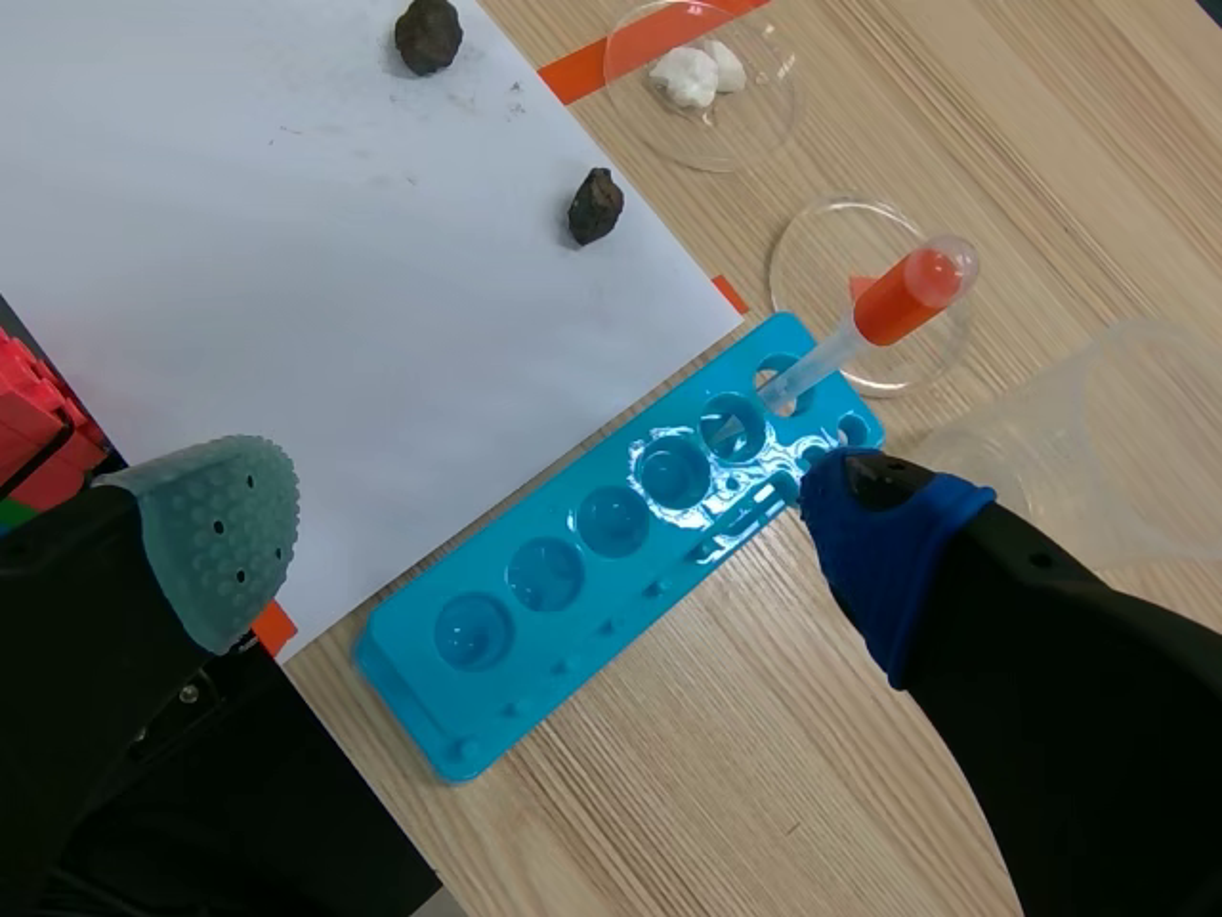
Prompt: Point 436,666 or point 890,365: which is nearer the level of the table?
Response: point 890,365

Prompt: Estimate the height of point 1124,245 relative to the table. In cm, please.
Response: about 0.0 cm

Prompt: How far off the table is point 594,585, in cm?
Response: about 6.8 cm

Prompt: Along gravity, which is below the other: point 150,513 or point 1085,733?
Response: point 150,513

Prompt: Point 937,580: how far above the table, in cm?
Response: about 18.2 cm

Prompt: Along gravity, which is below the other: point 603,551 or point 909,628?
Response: point 603,551

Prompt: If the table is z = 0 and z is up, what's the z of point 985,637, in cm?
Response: about 19.0 cm

